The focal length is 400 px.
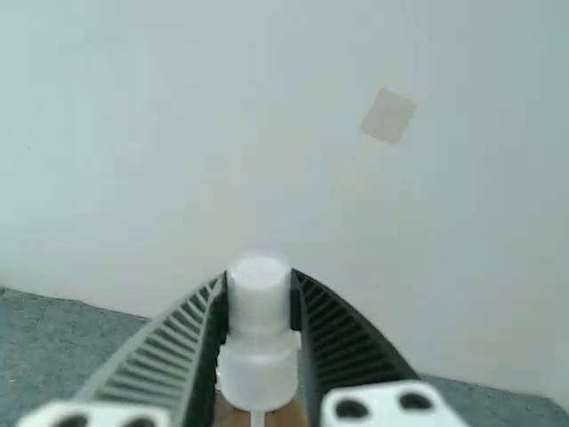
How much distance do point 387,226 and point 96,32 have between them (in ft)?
1.461

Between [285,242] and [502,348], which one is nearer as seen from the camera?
[285,242]

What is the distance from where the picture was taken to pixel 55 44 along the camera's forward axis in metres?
0.442

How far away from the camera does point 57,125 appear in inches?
18.51

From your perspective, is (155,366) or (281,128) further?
(281,128)

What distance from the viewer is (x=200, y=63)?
0.473 meters

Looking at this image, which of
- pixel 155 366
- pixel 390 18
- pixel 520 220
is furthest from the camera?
pixel 520 220

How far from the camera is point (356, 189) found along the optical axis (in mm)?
562

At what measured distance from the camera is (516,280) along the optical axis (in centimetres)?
66.4

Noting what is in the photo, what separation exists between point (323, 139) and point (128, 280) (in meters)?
0.327

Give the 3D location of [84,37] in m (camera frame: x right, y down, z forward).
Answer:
(-0.220, -0.196, 0.444)

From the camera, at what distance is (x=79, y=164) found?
0.488 meters

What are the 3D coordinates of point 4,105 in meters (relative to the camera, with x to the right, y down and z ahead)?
(-0.317, -0.124, 0.454)

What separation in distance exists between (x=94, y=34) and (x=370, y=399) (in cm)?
49.3

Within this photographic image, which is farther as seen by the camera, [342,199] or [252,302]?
[342,199]

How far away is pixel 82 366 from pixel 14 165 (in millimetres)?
249

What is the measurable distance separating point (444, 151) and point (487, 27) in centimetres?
16.4

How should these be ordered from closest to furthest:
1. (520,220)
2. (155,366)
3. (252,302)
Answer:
(155,366) < (252,302) < (520,220)

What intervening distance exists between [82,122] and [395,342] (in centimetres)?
56.6

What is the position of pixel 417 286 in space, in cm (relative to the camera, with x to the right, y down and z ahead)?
(21.1, 11.2, 63.6)

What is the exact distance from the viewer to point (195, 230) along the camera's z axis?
542 mm

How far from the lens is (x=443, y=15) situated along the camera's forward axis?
0.503 m

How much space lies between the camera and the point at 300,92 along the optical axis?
19.82 inches
